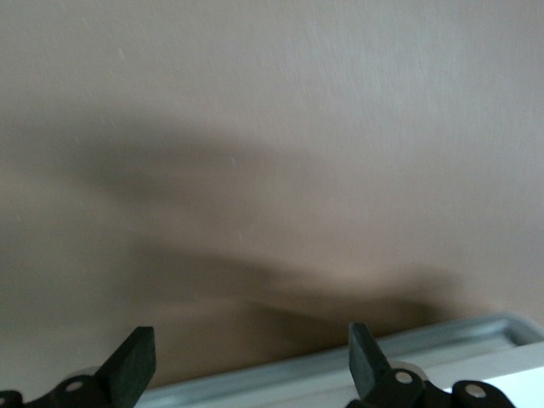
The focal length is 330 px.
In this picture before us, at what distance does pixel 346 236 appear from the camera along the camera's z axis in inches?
7.91

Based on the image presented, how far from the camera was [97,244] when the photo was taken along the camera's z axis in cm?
19.8

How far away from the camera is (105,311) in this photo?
21.2 centimetres

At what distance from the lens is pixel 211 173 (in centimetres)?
18.7

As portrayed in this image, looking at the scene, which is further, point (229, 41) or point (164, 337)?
point (164, 337)

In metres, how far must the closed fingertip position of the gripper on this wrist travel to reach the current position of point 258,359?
0.075

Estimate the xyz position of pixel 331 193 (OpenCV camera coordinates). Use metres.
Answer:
(0.033, -0.008, 0.193)

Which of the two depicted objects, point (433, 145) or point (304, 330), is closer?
point (433, 145)

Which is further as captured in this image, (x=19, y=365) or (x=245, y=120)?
(x=19, y=365)

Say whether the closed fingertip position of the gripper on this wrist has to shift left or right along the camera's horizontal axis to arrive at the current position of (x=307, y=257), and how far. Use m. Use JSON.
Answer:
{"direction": "right", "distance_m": 0.031}

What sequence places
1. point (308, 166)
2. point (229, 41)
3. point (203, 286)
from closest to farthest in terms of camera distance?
point (229, 41)
point (308, 166)
point (203, 286)

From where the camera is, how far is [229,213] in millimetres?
195

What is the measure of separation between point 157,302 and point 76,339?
0.210 feet

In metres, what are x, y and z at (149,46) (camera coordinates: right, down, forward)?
(-0.064, -0.082, 0.167)

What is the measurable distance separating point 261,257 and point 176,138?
0.086 meters

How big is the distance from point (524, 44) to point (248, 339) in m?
0.234

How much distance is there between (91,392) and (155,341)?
126 millimetres

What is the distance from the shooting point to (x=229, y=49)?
0.168m

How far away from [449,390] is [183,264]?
15.9 cm

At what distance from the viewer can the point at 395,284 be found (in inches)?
8.32

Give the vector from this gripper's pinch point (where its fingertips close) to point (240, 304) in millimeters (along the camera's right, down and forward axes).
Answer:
(-12, 0, 48)

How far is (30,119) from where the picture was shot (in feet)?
0.576

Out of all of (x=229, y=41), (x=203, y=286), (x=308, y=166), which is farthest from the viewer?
(x=203, y=286)

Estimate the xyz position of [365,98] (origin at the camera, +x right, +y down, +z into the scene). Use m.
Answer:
(0.049, -0.059, 0.177)

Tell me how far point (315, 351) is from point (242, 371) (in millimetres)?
51

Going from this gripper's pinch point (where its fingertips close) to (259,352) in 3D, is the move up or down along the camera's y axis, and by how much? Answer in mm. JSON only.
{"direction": "down", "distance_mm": 36}

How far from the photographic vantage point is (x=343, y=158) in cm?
18.7
